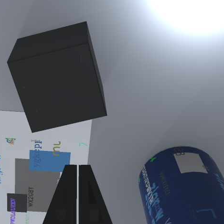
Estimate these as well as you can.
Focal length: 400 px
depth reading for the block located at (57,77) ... 19.7 centimeters.
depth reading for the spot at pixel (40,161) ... 26.6 centimeters.
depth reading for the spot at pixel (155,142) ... 26.6 centimeters.
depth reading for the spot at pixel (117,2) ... 22.4 centimeters.
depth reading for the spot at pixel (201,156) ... 25.6 centimeters.
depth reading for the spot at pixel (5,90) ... 24.1 centimeters.
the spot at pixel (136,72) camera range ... 24.3 centimeters.
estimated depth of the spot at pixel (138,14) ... 22.8 centimeters.
